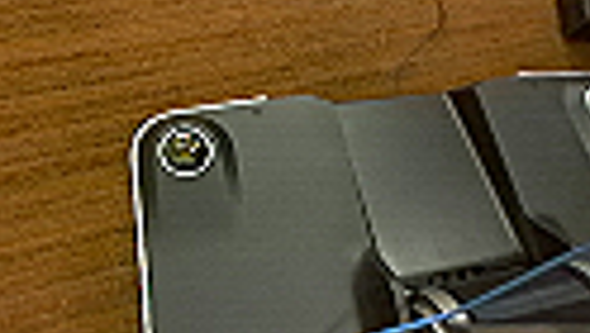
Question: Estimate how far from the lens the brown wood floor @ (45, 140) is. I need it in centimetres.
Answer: About 62.5 centimetres.

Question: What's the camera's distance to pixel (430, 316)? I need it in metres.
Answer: About 0.341 metres.

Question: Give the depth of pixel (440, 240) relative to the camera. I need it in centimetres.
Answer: About 48.1 centimetres.

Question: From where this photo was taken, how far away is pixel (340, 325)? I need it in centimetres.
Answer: About 40.1 centimetres.

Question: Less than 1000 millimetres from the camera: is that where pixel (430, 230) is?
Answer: Yes.

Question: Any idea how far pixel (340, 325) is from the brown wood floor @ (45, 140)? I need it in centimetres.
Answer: About 48.6 centimetres.

